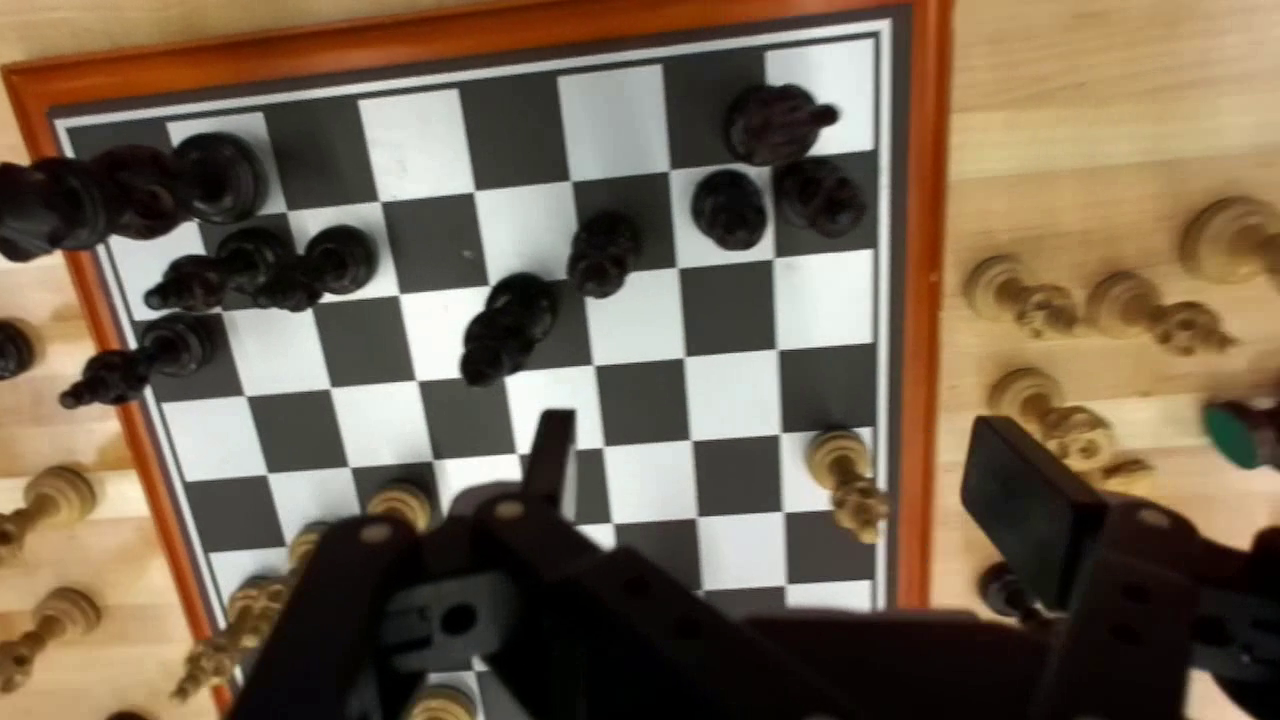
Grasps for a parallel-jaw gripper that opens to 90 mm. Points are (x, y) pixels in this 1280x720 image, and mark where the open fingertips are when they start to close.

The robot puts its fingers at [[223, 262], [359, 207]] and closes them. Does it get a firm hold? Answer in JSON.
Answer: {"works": false, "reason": "slips"}

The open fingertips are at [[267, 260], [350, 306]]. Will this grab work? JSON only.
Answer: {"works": true}

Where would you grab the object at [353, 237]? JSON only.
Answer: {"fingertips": [[292, 214], [335, 338]]}

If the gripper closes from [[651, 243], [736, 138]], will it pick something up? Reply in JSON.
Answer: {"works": false, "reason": "finger_hits_object"}

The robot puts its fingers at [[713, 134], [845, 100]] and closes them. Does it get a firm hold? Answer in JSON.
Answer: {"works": true}

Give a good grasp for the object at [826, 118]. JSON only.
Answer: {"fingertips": [[732, 179], [818, 62]]}

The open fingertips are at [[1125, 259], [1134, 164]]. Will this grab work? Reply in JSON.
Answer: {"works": false, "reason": "misses"}

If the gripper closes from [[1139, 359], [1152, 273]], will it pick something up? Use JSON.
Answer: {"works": true}

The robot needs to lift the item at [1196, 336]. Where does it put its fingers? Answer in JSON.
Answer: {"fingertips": [[1074, 332], [1242, 305]]}

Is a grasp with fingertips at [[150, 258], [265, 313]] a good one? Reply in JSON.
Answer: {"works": true}

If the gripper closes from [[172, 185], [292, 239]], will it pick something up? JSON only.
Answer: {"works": false, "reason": "misses"}

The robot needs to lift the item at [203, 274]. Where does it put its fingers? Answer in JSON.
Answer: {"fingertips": [[168, 189], [248, 361]]}

